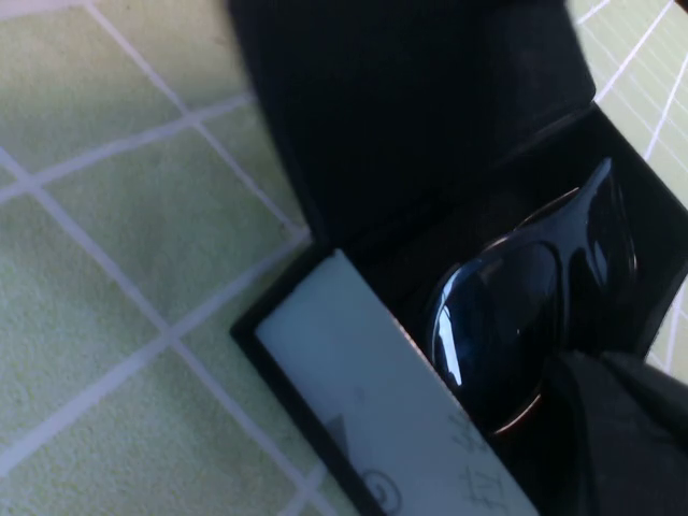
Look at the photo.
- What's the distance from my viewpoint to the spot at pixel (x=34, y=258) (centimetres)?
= 12.0
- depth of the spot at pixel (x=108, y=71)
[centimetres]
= 15.4
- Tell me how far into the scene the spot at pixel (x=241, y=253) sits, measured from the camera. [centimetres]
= 14.8
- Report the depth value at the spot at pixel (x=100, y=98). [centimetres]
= 14.9
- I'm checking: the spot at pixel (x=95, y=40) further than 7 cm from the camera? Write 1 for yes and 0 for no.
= 1
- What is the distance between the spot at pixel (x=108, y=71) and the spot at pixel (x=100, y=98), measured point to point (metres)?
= 0.010
